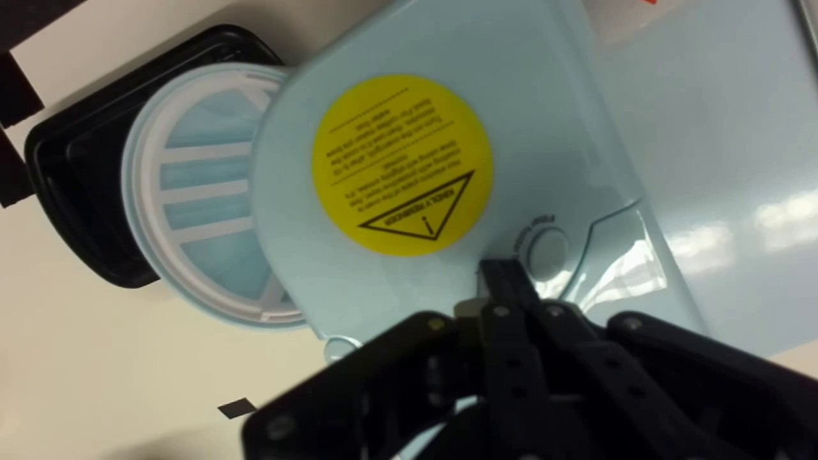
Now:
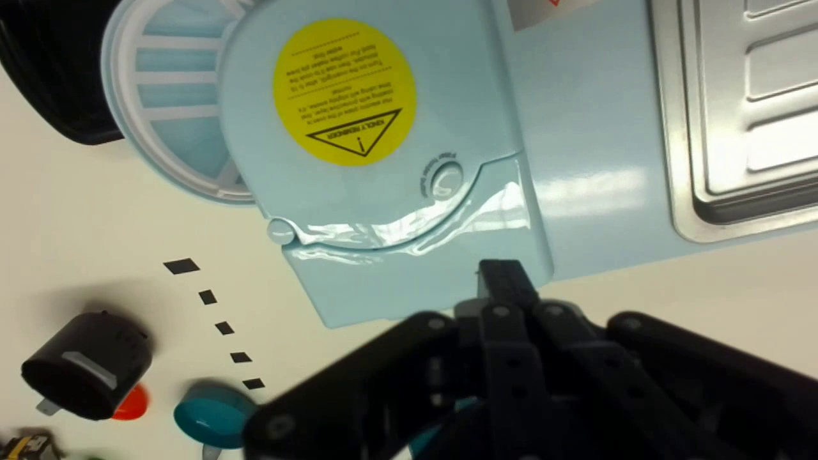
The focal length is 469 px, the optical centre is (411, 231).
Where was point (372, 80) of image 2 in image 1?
[431, 142]
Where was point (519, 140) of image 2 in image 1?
[637, 184]
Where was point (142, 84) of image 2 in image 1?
[169, 203]
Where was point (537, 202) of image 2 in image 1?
[674, 259]
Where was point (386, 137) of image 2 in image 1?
[459, 210]
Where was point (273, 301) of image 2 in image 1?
hidden
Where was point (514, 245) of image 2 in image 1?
hidden
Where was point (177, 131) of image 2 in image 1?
[211, 251]
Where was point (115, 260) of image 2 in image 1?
[166, 411]
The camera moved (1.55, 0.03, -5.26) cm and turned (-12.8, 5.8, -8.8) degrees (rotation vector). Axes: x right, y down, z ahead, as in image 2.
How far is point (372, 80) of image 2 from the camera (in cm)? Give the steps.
Match in image 1: (431, 142)
Lens distortion: small
With the camera's turn undone = (431, 142) rotated by (12.8, -5.8, 8.8) degrees = (406, 28)
Parallax in y = 28 - 80 = -52 px
Pixels from centre = 28 - 231 = -203 px
Depth = (focal length · move down - pixels from centre · move ahead) / parallax = (469 · 0.03 - (-203) · (-5.26)) / (-52) = (14.07 - 1067.78) / (-52) = -1053.71 / (-52) = 20.3 cm
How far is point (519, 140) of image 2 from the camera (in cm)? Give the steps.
Match in image 1: (637, 184)
Lens distortion: small
With the camera's turn undone = (637, 184) rotated by (12.8, -5.8, 8.8) degrees = (601, 111)
Parallax in x = 601 - 519 = 82 px
Pixels from centre = 601 - 411 = 190 px
Depth = (focal length · move right - pixels from centre · move ahead) / parallax = (469 · 1.55 - 190 · (-5.26)) / 82 = (726.95 - (-999.4)) / 82 = 1726.35 / 82 = 21.1 cm
